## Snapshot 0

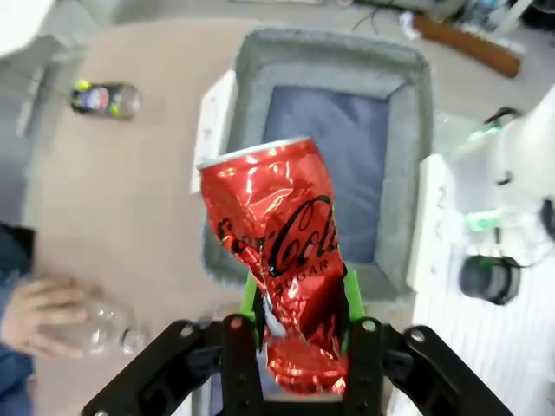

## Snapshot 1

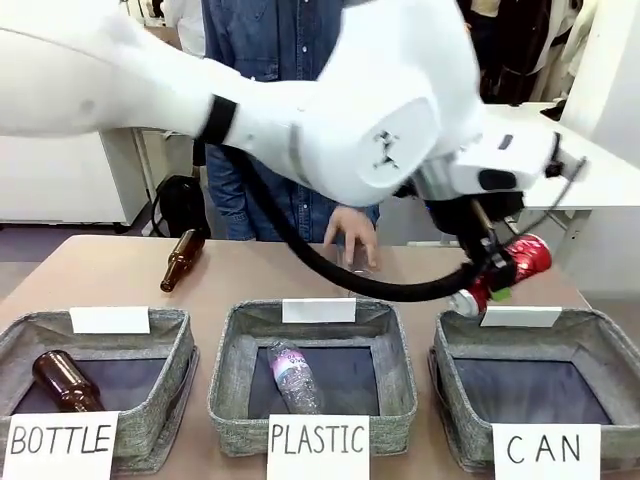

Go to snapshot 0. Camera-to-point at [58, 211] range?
42.6 centimeters
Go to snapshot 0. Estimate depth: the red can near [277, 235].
11.2 centimeters
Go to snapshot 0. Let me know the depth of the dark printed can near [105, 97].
38.8 centimeters
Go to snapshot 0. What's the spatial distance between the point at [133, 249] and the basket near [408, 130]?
39.7 centimeters
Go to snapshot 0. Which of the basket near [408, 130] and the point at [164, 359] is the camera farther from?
the basket near [408, 130]
